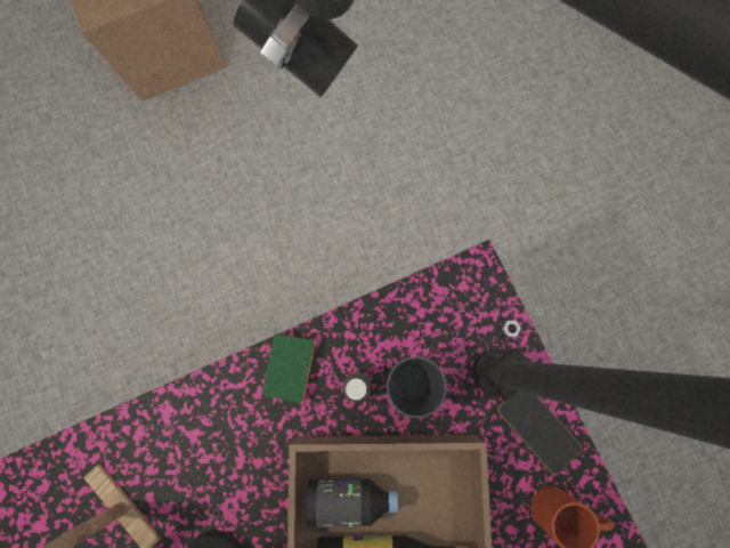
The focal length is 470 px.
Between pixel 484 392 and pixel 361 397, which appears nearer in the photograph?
pixel 361 397

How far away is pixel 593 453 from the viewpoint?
0.78 metres

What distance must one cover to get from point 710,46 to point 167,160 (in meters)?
1.68

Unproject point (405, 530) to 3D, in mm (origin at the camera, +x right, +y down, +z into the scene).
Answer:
(66, 415, 763)

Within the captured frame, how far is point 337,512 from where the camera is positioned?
0.71 m

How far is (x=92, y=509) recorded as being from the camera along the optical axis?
775mm

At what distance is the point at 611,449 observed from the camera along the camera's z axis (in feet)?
4.70

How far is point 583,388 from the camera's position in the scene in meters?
0.43

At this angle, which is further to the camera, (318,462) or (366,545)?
(318,462)

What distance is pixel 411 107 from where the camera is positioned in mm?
1630

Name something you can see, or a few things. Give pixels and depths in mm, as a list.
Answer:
- sponge (289, 368): 782 mm
- phone (540, 430): 783 mm
- bottle (347, 502): 709 mm
- mug (313, 47): 482 mm

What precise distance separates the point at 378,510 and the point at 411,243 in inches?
37.76

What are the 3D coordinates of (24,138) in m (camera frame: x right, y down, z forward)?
(-1.171, -0.465, 1.621)

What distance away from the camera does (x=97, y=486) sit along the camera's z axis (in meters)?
0.77

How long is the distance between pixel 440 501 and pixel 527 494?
0.14 m

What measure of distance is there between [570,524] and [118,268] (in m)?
1.44

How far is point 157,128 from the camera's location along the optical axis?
162.4cm

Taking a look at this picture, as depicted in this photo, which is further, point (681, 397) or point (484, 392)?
point (484, 392)
